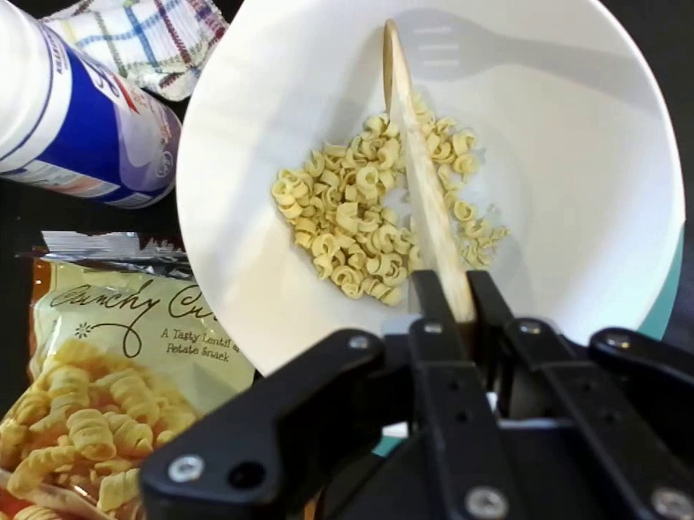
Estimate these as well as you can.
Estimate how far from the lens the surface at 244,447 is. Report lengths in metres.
Roughly 0.089m from the viewpoint.
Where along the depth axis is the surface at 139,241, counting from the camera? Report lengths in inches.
Estimated at 18.6in.
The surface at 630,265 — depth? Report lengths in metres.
It's about 0.297m away.
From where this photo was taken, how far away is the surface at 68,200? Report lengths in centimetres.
It's 52.6cm away.
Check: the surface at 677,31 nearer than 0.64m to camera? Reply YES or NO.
YES
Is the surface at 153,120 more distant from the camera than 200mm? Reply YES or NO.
YES
